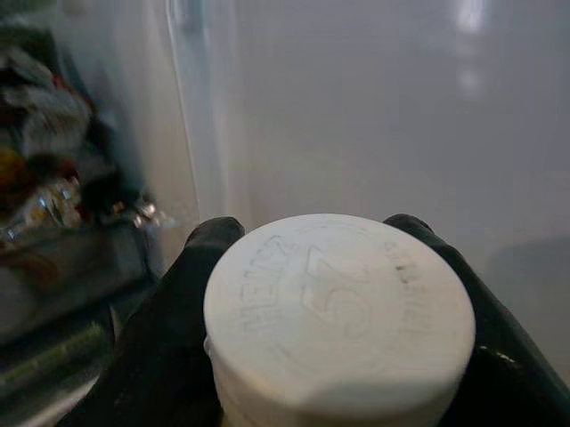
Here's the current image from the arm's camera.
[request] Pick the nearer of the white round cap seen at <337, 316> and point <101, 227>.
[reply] Between the white round cap seen at <337, 316> and point <101, 227>, the one closer to the camera is the white round cap seen at <337, 316>.
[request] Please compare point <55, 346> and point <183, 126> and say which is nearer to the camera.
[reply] Measured from the camera, the closer of point <55, 346> and point <183, 126> is point <183, 126>.
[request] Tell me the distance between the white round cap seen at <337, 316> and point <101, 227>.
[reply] As the crow flies, the white round cap seen at <337, 316> to point <101, 227> is 0.461 m.
